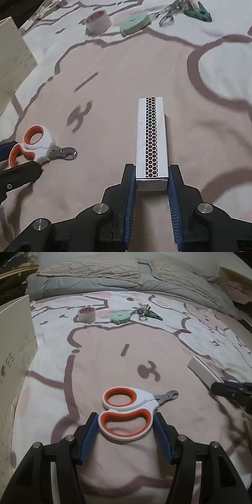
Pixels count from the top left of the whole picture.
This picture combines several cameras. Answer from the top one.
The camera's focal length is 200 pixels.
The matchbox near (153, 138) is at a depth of 4.9 inches.
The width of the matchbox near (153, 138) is 0.7 inches.
